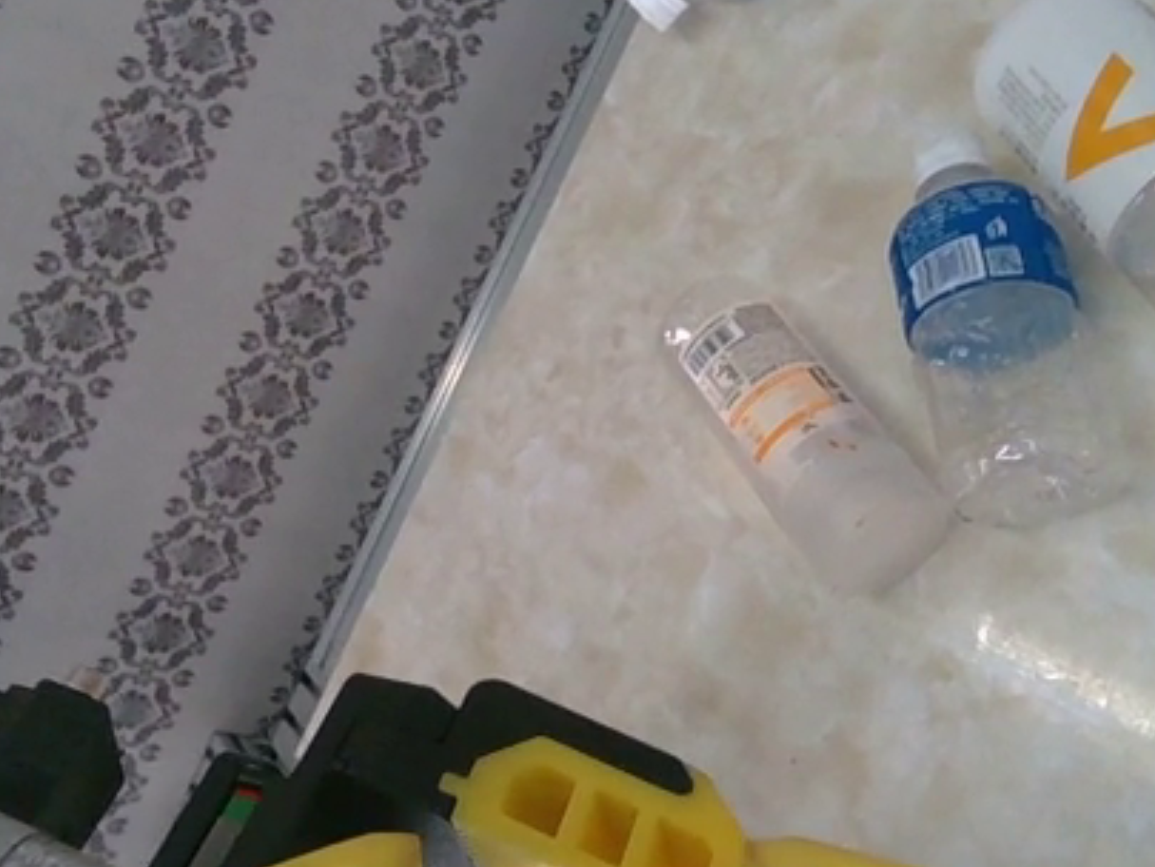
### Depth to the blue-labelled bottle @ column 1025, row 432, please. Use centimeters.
About 44.2 cm

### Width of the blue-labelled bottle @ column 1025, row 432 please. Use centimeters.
About 6.2 cm

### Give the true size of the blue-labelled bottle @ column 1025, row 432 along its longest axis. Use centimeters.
About 15.8 cm

